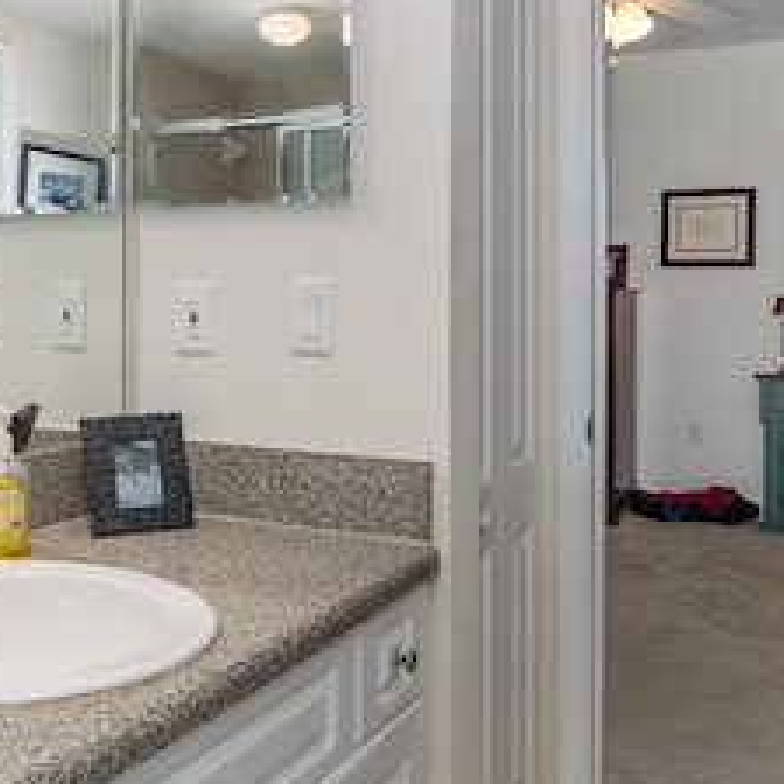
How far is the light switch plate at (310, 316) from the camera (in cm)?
169.3
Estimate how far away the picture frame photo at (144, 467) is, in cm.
167.1
